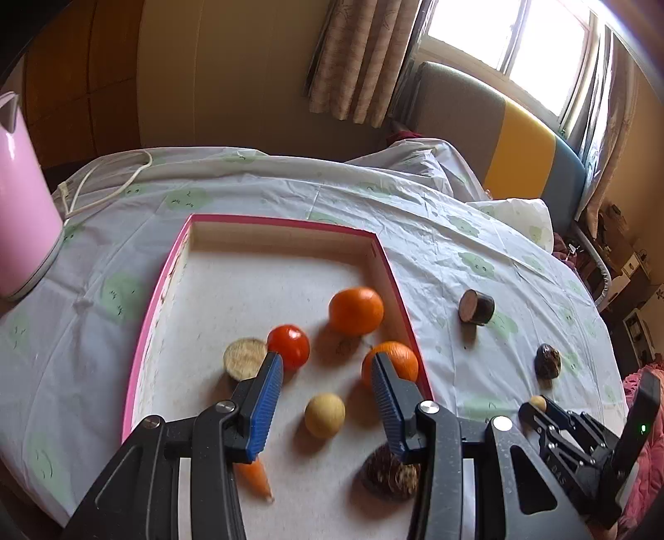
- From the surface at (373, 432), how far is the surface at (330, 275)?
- About 14 cm.
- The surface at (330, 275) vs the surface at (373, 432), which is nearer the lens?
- Pretty sure it's the surface at (373, 432).
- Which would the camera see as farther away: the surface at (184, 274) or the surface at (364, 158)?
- I'd go with the surface at (364, 158).
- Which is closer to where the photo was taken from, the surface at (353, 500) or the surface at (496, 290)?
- The surface at (353, 500) is closer.
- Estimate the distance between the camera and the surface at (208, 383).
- The camera is 15 cm from the surface at (208, 383).
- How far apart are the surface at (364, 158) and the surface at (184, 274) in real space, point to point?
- It's about 63 cm.
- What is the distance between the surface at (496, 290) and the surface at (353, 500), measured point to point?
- It's about 31 cm.
